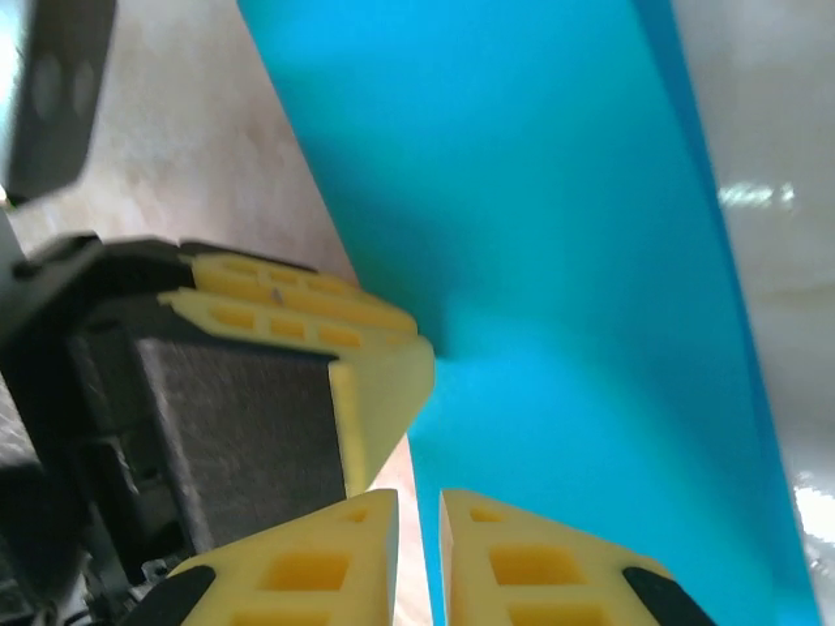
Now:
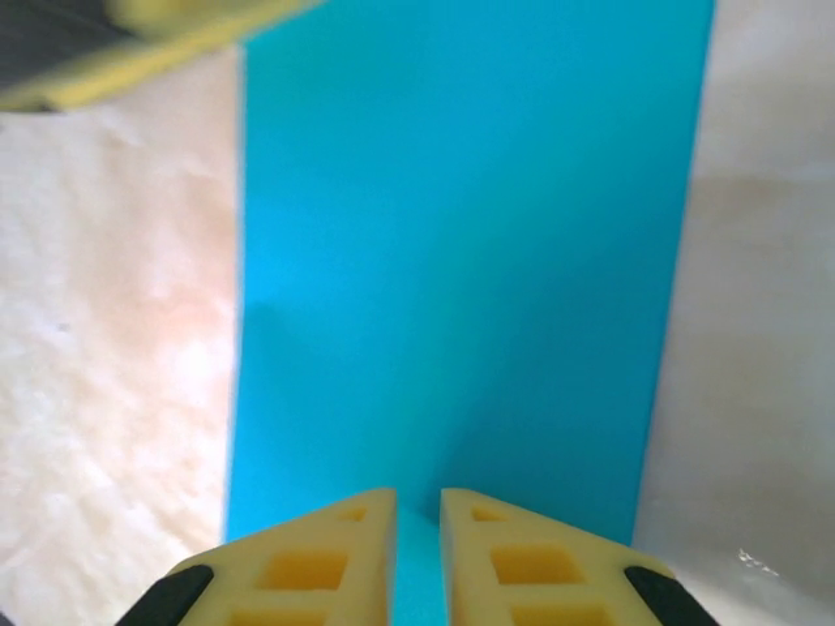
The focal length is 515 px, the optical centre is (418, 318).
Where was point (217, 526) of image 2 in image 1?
hidden
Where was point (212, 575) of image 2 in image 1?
on the gripper
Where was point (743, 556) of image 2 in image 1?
out of view
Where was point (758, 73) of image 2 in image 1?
out of view
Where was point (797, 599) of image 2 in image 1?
out of view
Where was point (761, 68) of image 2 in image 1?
out of view
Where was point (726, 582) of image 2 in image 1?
out of view
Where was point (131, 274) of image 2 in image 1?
hidden
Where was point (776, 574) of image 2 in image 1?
out of view
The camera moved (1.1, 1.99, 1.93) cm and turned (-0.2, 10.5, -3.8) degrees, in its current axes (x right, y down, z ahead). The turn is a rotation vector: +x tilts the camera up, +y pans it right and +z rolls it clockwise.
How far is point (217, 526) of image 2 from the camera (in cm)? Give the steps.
Same point in image 1: hidden, so can't triangulate
Estimated depth: about 15.7 cm
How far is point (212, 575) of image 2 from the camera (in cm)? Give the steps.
Same point in image 1: it moves with the camera, so can't triangulate
Estimated depth: about 6.2 cm
